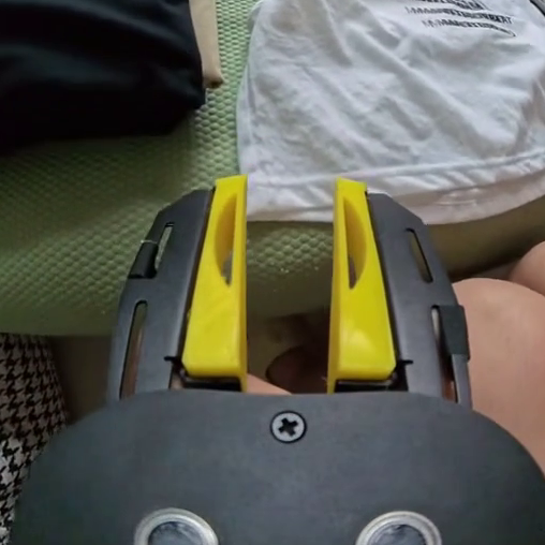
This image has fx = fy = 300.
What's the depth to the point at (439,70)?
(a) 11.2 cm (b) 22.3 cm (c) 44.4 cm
b
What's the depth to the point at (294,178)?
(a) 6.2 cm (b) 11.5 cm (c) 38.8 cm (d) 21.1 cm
d
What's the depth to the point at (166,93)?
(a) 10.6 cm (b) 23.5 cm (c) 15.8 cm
c
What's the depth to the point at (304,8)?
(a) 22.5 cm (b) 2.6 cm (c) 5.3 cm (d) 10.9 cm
a
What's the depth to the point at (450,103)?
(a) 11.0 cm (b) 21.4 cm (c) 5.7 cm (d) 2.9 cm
b
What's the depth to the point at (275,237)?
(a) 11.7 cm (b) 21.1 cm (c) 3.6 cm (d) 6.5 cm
b
